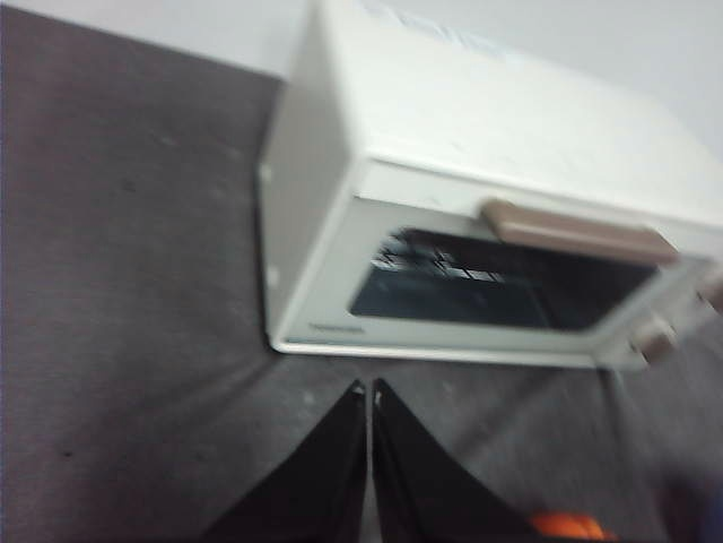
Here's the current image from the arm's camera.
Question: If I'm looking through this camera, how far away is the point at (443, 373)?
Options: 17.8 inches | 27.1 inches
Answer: 17.8 inches

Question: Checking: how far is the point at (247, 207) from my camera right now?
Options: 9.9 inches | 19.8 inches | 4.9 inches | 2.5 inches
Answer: 19.8 inches

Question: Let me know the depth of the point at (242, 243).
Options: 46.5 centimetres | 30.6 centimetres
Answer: 46.5 centimetres

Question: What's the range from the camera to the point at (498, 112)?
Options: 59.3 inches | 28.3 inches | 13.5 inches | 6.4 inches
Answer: 13.5 inches

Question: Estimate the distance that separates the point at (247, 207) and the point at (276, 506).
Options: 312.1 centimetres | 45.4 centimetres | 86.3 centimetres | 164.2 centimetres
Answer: 45.4 centimetres

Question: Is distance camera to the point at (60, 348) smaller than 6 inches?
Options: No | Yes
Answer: No

